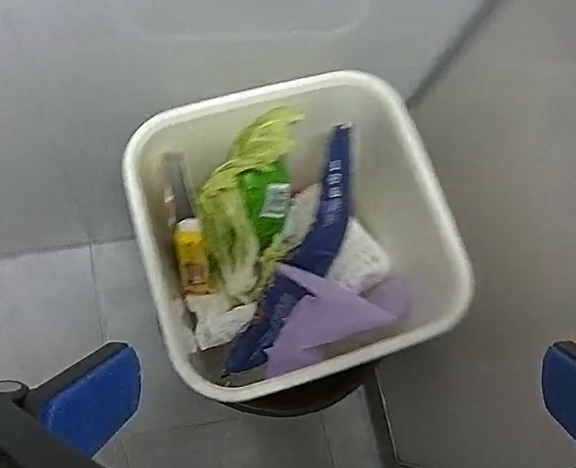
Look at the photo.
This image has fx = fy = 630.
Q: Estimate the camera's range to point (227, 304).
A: ~552 millimeters
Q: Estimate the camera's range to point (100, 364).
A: ~120 millimeters
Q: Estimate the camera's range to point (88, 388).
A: ~113 millimeters
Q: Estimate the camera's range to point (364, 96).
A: ~482 millimeters
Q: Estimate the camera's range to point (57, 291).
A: ~838 millimeters
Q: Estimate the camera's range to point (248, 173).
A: ~530 millimeters
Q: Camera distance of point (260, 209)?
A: ~533 millimeters
